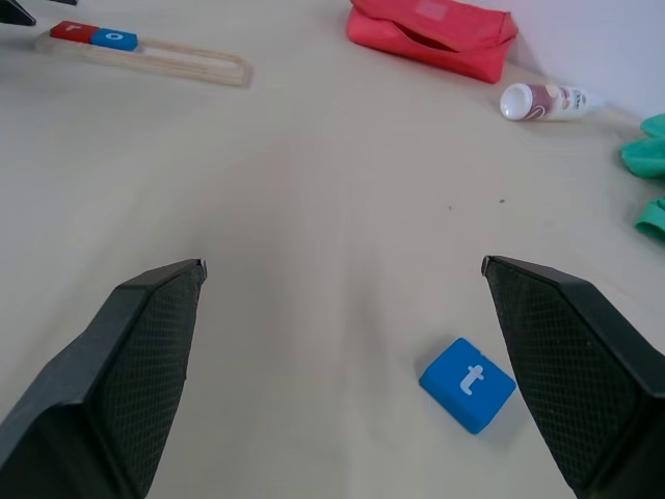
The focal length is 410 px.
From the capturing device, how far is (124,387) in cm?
6.1

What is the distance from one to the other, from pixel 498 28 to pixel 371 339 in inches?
19.31

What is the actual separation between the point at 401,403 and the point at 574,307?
0.379 ft

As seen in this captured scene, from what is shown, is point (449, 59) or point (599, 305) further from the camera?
point (449, 59)

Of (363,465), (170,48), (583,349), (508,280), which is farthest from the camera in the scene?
(170,48)

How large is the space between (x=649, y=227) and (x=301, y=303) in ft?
0.934

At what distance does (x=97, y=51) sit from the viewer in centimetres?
35.4

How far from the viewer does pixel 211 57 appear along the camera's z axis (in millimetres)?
396

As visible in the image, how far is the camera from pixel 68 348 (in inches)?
2.40

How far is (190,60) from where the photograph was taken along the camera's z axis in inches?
15.08

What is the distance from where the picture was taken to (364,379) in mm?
176

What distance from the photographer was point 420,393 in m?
0.175

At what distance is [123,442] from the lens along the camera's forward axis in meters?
0.061

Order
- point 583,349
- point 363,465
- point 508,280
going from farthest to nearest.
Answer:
point 363,465 → point 508,280 → point 583,349

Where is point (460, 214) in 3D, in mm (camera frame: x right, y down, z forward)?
(96, -24, 293)

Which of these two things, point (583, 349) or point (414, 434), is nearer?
point (583, 349)

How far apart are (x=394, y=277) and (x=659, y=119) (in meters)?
0.398

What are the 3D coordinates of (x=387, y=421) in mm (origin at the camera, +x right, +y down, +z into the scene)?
(24, 69, 163)

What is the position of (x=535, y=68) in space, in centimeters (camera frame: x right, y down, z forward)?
(30.3, -26.2, 58.7)

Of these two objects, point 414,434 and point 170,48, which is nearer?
point 414,434

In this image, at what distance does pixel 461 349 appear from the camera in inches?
7.16

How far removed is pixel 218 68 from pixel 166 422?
37.5cm
